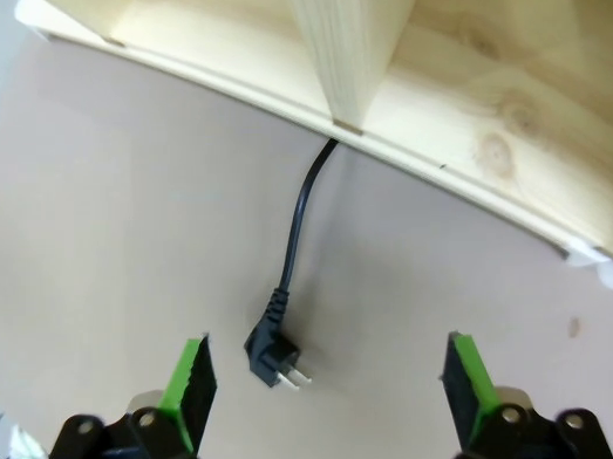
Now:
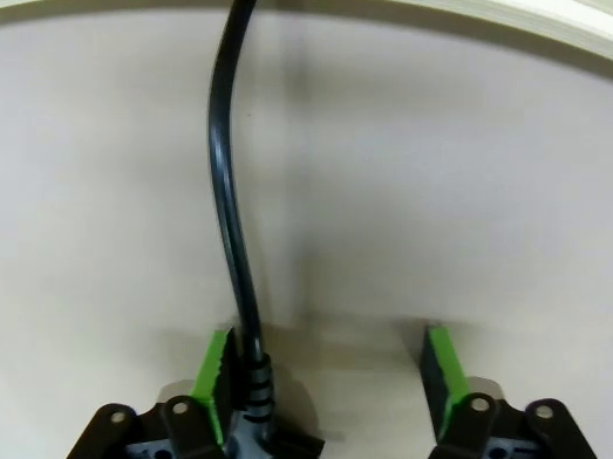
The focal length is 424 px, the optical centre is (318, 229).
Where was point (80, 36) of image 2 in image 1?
[256, 119]
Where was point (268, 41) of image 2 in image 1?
[342, 158]
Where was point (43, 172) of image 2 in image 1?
[213, 175]
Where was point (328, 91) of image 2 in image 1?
[360, 188]
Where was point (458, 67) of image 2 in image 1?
[420, 194]
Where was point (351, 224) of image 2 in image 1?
[351, 249]
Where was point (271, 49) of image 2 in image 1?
[342, 162]
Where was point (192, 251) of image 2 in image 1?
[276, 238]
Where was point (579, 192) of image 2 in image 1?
[466, 269]
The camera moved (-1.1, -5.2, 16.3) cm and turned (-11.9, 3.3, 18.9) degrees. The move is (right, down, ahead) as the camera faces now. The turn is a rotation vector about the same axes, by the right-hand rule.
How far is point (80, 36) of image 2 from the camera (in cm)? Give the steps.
Same point in image 1: (256, 119)
Lens distortion: too large to triangulate
Depth by eye ~ 13.0 cm
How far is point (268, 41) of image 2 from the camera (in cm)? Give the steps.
Same point in image 1: (342, 158)
Lens distortion: too large to triangulate
Depth by eye ~ 12.9 cm
